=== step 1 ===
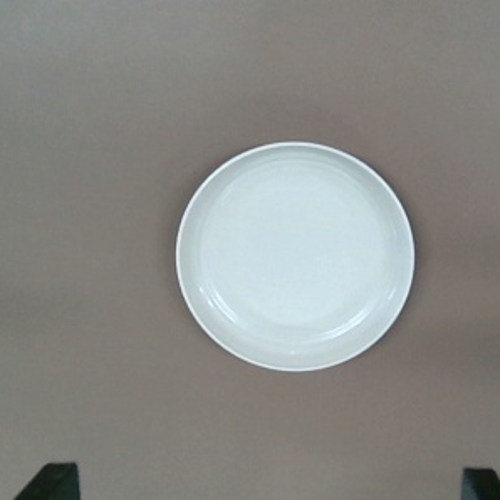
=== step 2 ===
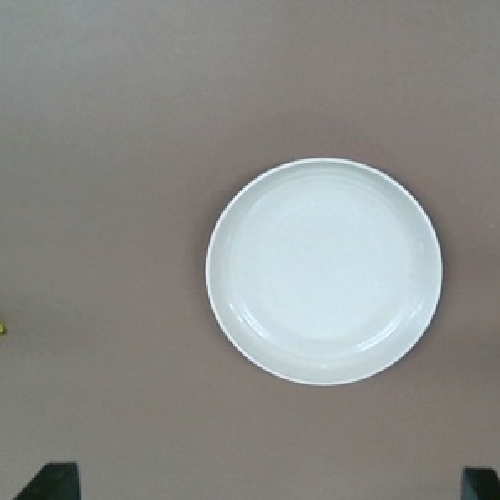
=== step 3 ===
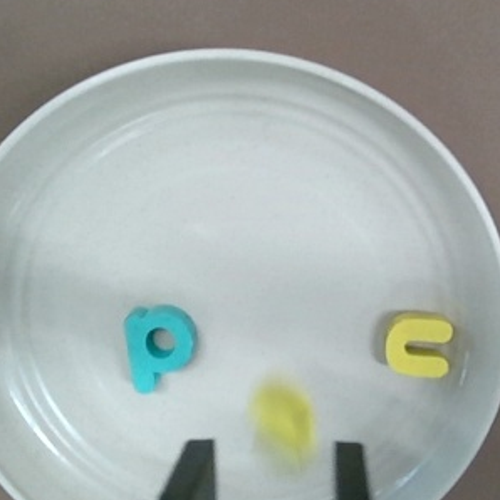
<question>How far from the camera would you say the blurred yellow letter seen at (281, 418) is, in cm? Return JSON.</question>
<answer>{"value_cm": 25.5}</answer>
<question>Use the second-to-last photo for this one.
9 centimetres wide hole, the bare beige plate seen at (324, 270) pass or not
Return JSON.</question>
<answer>{"value": false}</answer>
